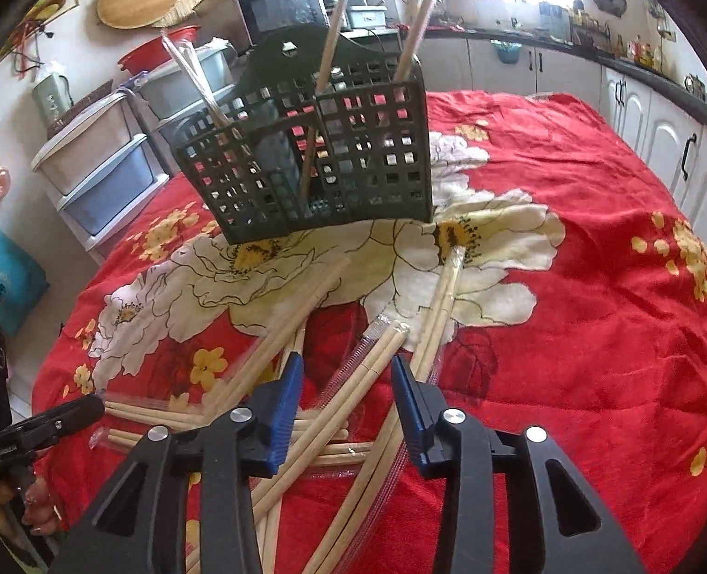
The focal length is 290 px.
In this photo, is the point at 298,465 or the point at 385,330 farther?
the point at 385,330

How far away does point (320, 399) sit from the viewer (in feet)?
0.43

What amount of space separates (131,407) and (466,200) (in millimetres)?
291

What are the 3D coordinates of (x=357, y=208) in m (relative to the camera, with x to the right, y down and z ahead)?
(0.003, -0.055, 0.195)

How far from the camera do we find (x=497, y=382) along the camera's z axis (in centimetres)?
11.6

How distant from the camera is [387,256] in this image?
179 millimetres

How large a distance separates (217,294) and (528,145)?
0.34 metres

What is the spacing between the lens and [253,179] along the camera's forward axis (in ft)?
0.59

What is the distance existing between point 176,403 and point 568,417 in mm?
216

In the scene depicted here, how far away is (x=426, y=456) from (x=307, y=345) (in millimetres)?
100

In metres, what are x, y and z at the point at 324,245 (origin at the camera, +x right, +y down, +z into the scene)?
(-0.020, -0.029, 0.194)

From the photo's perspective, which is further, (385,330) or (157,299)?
(157,299)

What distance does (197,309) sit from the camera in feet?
0.62

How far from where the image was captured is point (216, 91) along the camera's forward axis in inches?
26.78

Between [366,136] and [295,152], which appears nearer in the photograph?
[366,136]

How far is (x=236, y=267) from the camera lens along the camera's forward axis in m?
0.21

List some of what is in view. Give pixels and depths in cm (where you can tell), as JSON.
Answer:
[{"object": "black mesh utensil caddy", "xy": [313, 168]}, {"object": "red flowered cloth", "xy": [581, 311], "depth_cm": 12.3}]

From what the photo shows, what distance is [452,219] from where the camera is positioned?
6.96 inches
